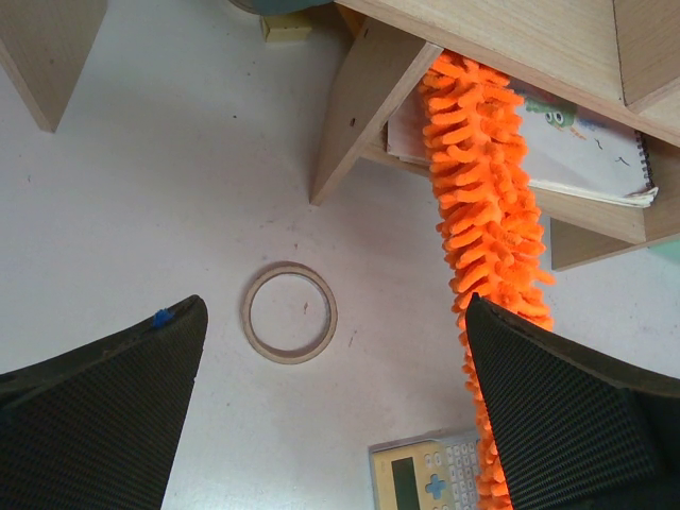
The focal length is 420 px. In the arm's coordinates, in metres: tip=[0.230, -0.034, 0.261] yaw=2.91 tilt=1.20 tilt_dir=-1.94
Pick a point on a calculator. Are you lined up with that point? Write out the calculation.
Calculator: at (421, 473)
Spot straight below the gripper: (242, 353)
Offset right in the image ≈ 0.169 m
Offset up in the image ≈ -0.107 m
Image right, in the arm's axes = (cos(yaw), sin(yaw)) = (cos(2.91), sin(2.91)) = (-0.973, 0.230)
Image up, in the arm's axes = (-sin(yaw), cos(yaw)) = (-0.230, -0.973)
Move = offset right × image right + offset up × image up = 0.169 × (-0.973, 0.230) + (-0.107) × (-0.230, -0.973) = (-0.140, 0.143) m
Target = tip + move = (0.230, -0.034) + (-0.140, 0.143) = (0.090, 0.109) m
Distance to move = √((-0.140)² + 0.143²) = 0.200 m
Lined up (within 0.02 m)? 0.200 ≥ 0.02, so no
